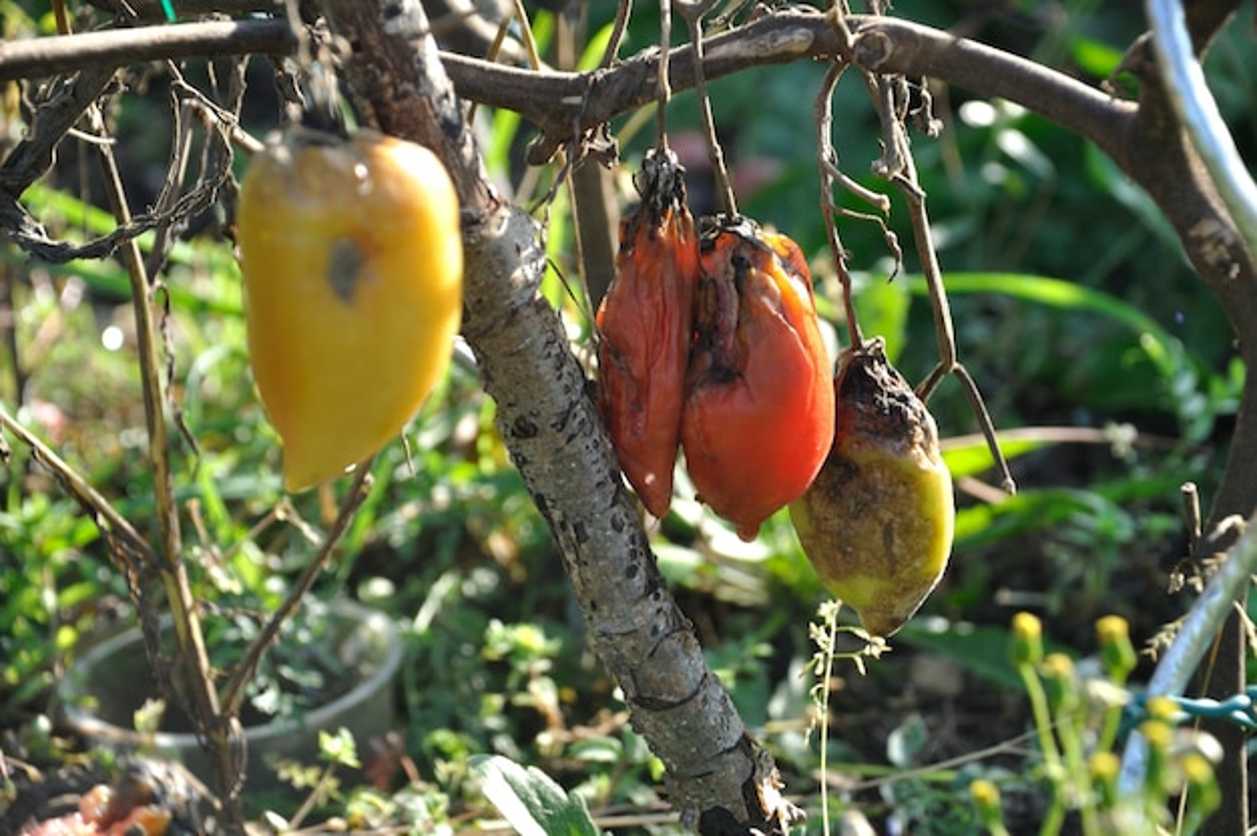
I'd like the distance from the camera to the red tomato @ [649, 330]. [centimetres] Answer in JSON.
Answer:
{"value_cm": 61.0}
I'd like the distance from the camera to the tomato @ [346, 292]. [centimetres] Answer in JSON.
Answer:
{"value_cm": 51.5}
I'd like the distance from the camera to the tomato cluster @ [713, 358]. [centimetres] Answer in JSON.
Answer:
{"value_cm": 61.1}
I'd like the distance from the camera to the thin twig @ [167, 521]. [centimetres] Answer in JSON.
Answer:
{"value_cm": 76.7}
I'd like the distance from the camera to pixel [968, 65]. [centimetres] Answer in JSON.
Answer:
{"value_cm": 58.5}
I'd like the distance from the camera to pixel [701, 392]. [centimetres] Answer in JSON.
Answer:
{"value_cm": 61.1}
